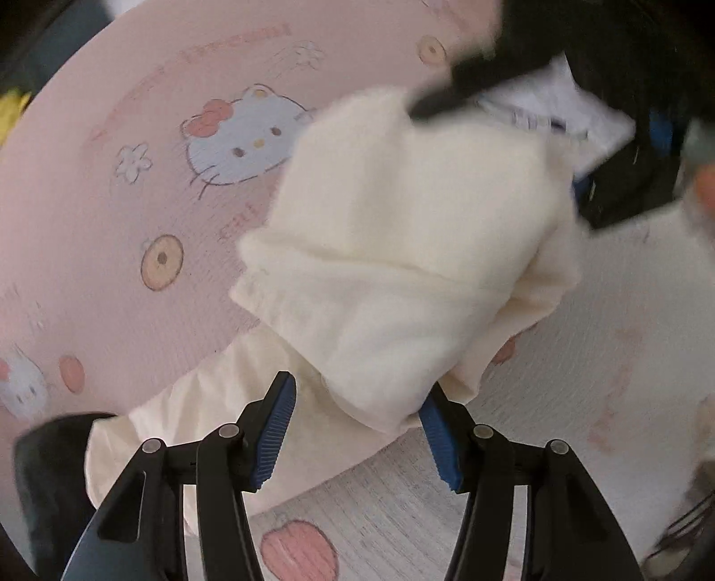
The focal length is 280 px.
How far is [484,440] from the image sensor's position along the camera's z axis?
0.224 feet

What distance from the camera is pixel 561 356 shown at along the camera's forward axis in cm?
16.2

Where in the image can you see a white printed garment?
[563, 111]

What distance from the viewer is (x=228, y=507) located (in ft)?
0.138

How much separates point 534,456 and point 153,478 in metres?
0.111

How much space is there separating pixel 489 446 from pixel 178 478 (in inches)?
3.72

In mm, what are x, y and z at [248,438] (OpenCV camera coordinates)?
(-33, 42, 73)

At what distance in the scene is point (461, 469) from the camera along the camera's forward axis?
6.2 centimetres

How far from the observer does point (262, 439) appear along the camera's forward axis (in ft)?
0.242

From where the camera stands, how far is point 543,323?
6.95 inches

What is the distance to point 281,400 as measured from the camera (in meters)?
0.096

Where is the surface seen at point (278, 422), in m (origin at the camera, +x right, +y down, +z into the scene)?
(-0.028, 0.044, 0.090)

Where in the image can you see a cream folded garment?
(402, 250)

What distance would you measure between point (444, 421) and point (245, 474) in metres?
0.063

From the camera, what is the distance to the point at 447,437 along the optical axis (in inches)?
2.90
